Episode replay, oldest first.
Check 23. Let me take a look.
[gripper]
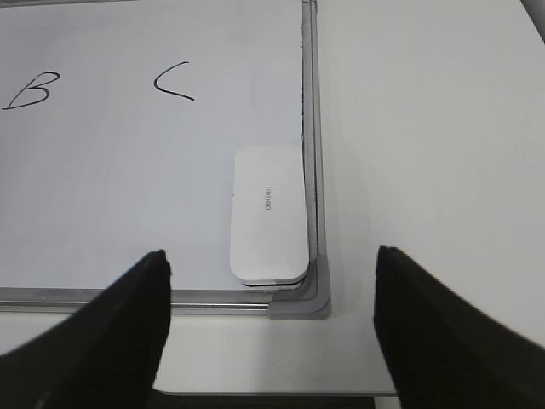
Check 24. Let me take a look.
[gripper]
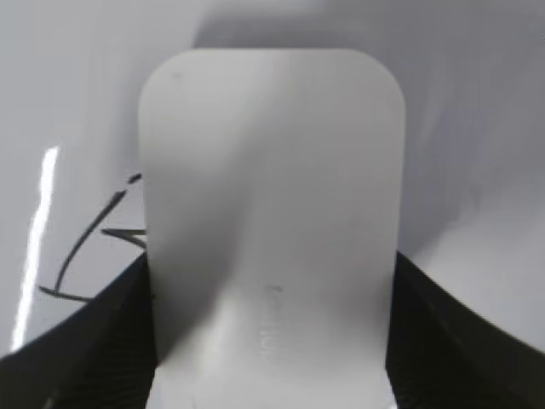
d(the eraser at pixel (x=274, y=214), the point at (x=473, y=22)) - 7.7 centimeters
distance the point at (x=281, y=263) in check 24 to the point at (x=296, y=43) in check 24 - 6.4 centimeters
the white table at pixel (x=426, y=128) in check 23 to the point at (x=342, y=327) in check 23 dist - 22.6 centimeters
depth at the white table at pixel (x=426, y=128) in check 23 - 42.9 centimeters
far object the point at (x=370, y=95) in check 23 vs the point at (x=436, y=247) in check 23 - the point at (x=370, y=95) in check 23
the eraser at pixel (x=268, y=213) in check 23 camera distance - 35.2 centimeters
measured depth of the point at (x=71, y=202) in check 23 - 39.5 centimeters
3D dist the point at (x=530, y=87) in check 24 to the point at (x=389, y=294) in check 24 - 7.2 centimeters
